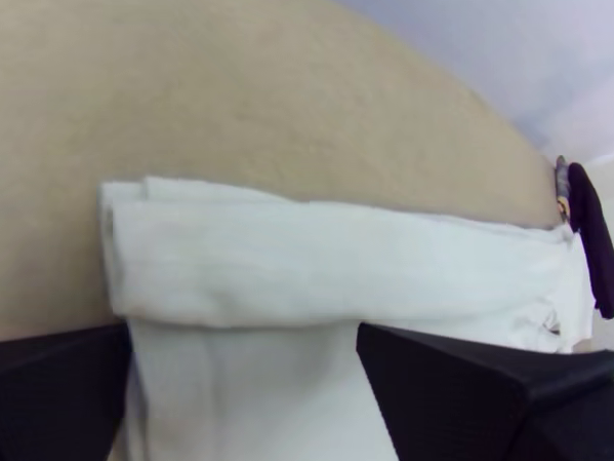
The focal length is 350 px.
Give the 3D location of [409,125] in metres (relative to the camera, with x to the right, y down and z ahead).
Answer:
(0.075, -0.074, 0.238)

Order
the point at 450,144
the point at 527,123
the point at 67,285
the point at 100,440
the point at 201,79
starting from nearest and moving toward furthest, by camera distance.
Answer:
the point at 100,440
the point at 67,285
the point at 201,79
the point at 450,144
the point at 527,123

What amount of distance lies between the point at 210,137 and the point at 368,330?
3.78 inches

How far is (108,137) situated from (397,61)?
0.231m

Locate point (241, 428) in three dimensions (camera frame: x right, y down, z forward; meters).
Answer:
(-0.021, 0.069, 0.109)

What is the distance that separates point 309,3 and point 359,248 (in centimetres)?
17.3

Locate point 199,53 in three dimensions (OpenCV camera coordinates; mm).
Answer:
(-47, -83, 144)

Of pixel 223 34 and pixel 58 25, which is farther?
pixel 223 34

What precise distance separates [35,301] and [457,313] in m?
0.209

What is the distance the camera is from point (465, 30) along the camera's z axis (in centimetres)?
38.3

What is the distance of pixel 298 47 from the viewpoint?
7.37 inches

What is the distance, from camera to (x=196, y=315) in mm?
106

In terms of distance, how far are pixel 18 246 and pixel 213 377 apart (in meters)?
0.078

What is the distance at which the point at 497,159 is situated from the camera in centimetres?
35.0

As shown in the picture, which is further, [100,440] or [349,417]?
[349,417]

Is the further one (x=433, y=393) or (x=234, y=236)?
(x=234, y=236)

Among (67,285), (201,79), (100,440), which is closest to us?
(100,440)

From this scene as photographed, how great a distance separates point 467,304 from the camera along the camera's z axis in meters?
0.203

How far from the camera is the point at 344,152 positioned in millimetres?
186

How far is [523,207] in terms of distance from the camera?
37.7 centimetres

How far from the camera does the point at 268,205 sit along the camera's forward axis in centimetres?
13.3

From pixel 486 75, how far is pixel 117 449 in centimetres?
62.1

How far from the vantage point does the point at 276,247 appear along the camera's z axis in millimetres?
128
